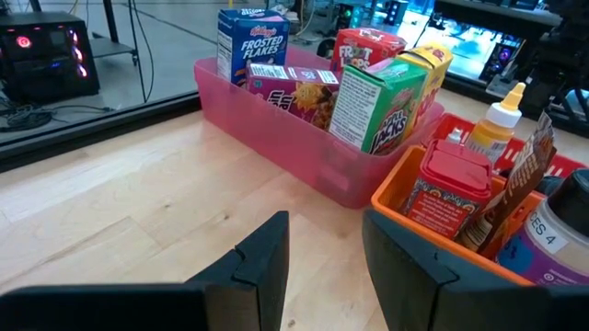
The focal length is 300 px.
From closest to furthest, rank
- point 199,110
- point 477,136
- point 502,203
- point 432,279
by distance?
point 432,279
point 502,203
point 477,136
point 199,110

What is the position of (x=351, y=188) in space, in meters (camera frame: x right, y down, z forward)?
(0.048, 0.017, 0.264)

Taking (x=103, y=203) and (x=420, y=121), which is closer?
(x=103, y=203)

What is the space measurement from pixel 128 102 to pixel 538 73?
2.214m

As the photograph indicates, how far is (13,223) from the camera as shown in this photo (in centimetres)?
20.9

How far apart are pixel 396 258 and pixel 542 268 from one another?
0.153 meters

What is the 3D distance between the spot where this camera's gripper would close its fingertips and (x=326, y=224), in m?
0.155

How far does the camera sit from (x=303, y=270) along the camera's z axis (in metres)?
0.219

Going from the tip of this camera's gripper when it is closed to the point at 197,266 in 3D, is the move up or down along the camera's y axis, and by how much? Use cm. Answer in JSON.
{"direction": "down", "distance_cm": 4.9}

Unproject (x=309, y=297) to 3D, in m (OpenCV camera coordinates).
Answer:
(0.009, 0.088, 0.202)

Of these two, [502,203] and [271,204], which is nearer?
[502,203]

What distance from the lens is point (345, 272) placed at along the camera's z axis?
0.223 meters

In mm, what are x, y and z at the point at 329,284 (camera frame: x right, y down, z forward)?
(23, 83, 213)

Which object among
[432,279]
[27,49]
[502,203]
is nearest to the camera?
[432,279]

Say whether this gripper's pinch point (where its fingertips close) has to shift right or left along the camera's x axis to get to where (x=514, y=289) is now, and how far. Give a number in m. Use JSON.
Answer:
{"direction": "right", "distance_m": 0.021}

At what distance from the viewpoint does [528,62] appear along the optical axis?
572 millimetres

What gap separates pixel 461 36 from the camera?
99.4 centimetres

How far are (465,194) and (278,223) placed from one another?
0.489 ft

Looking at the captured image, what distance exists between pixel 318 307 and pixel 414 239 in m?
0.139

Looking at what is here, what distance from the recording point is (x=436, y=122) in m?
0.333

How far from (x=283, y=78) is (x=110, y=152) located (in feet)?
0.617

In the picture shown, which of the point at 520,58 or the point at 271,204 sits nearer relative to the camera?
the point at 271,204

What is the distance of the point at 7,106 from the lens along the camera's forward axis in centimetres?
172.9

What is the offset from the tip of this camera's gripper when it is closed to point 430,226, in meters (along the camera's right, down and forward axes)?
(0.083, 0.022, 0.099)

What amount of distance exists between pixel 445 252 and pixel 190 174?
0.255 m

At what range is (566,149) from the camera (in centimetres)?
48.1

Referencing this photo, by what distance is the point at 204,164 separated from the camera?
304 mm
